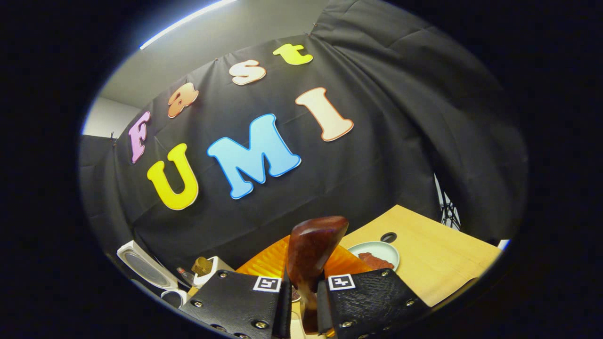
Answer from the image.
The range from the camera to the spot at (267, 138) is 0.617 meters.
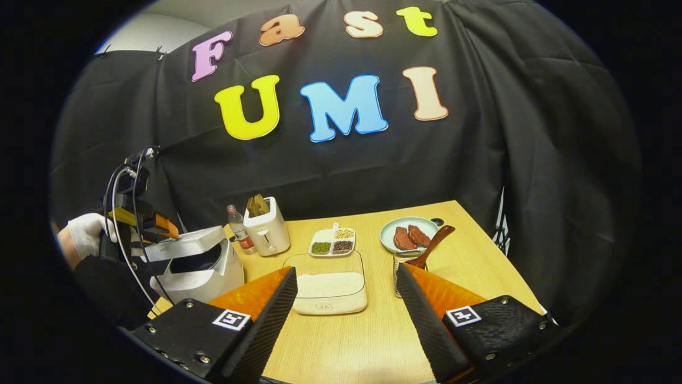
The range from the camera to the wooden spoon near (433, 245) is 0.388 meters.
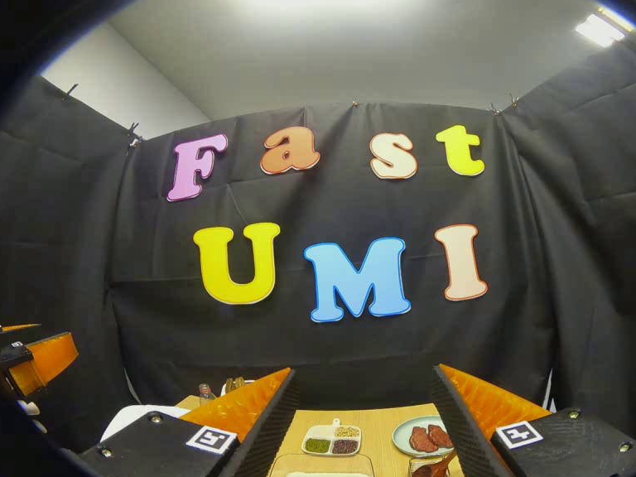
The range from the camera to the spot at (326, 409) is 0.784 meters.
